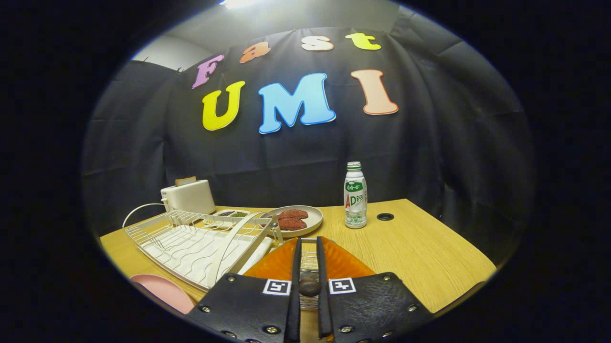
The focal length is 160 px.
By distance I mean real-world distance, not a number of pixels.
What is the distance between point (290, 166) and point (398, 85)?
67.7 cm

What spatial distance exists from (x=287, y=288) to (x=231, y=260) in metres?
0.278

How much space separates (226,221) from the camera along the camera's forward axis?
1.114ft

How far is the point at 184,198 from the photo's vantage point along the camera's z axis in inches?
17.24

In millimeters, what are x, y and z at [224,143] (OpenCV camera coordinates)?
(-437, -203, 695)

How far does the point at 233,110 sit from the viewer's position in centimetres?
66.5

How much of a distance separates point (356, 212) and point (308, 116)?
1.538 feet

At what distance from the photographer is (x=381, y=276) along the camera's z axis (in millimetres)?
65

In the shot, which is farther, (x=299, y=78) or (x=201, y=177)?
(x=201, y=177)

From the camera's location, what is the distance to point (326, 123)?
0.596 meters

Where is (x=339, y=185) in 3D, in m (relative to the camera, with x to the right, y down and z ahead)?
(0.119, 0.033, 0.621)

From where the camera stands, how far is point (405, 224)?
349 millimetres

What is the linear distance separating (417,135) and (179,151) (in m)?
1.326

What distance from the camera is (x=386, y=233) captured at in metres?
0.330

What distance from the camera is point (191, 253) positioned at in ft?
0.816

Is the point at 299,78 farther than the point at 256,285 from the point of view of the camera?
Yes

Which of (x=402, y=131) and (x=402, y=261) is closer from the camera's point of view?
(x=402, y=261)

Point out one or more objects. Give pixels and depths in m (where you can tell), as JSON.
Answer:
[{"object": "pink plate", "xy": [164, 291]}, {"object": "drink bottle", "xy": [355, 195], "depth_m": 0.370}, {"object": "white rack", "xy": [191, 240], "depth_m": 0.309}, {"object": "dark spoon handle", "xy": [309, 286]}, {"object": "white toaster", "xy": [189, 196], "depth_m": 0.465}, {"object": "small sauce tray", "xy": [232, 214]}]
